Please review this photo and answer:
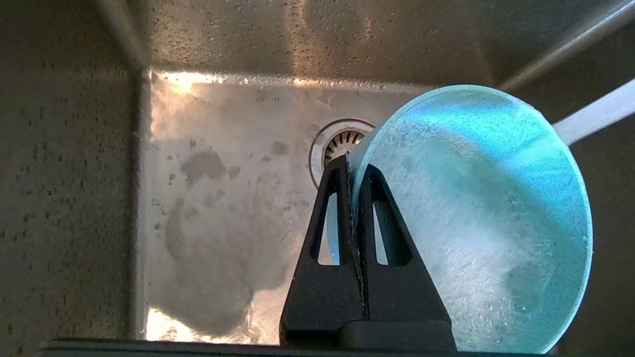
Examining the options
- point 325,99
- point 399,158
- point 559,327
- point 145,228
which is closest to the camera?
point 559,327

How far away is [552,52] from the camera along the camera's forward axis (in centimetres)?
37.8

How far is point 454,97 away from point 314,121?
0.256 meters

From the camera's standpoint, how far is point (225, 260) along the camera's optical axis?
317 millimetres

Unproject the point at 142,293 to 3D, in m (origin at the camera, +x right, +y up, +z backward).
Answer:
(-0.158, -0.098, -0.287)

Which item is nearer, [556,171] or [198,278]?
[556,171]

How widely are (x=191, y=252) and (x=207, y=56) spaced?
7.94 inches

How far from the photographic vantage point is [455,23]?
0.326 metres

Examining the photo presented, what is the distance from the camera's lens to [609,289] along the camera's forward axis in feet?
1.129

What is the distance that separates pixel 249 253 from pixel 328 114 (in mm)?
184

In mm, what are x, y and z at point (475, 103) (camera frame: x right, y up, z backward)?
(68, 35, -140)

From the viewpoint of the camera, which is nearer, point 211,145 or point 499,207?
point 499,207

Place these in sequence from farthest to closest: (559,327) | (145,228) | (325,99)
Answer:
(325,99) → (145,228) → (559,327)

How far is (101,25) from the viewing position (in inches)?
9.81

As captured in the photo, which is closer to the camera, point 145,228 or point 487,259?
point 487,259

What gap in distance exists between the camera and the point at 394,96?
41.6 cm

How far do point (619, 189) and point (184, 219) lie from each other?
442 millimetres

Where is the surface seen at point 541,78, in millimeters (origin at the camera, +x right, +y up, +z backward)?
(275, 132, -398)

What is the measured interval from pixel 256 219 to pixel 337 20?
0.213 metres

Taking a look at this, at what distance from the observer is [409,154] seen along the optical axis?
157 mm

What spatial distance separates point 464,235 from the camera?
0.158 meters

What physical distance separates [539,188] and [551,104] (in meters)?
0.319

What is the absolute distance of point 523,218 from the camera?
0.495ft
